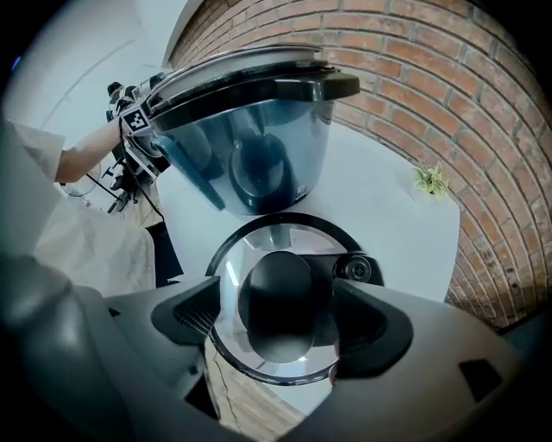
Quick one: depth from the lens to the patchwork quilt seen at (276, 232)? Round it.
not in this picture

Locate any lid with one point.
(274, 241)

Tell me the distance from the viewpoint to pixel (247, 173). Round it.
approximately 14 centimetres

